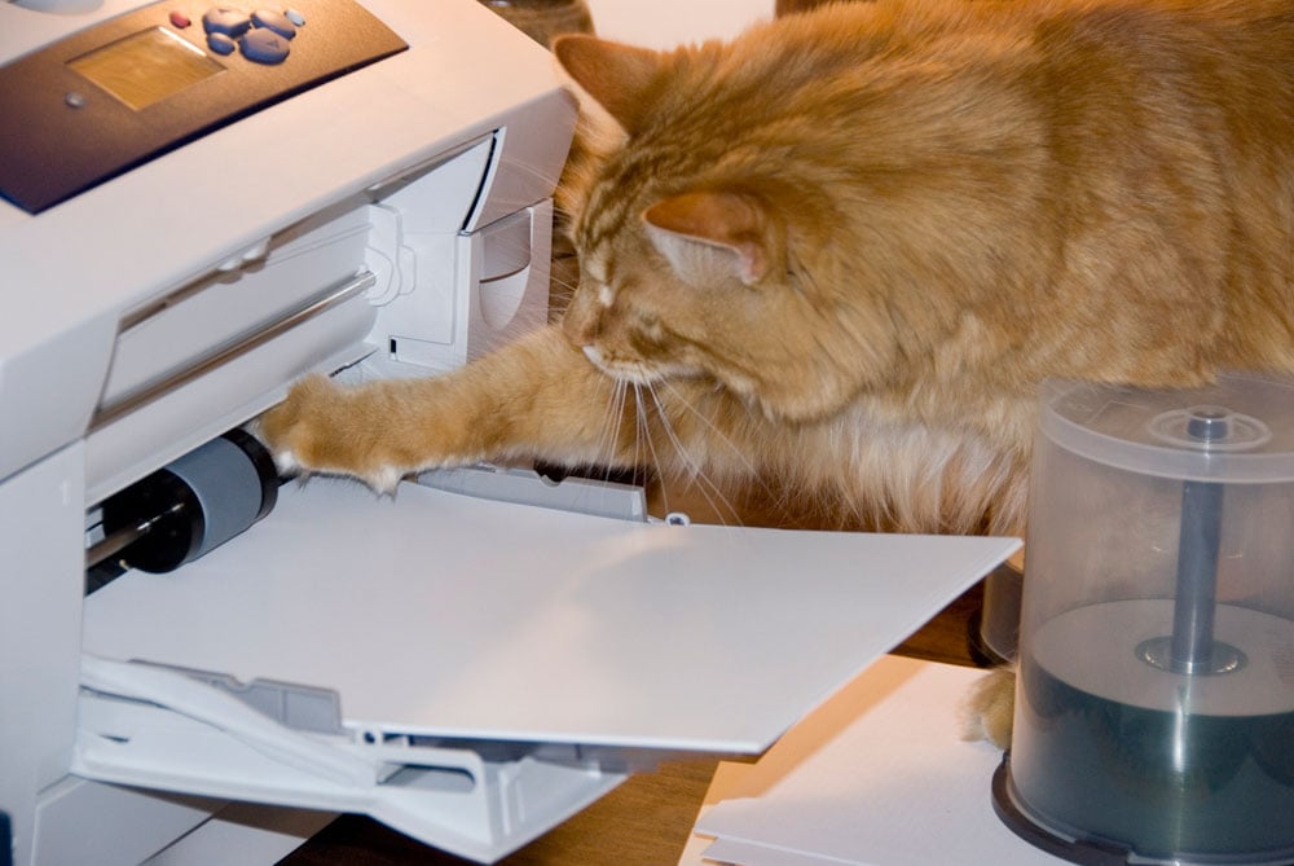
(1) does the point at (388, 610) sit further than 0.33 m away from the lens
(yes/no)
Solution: Yes
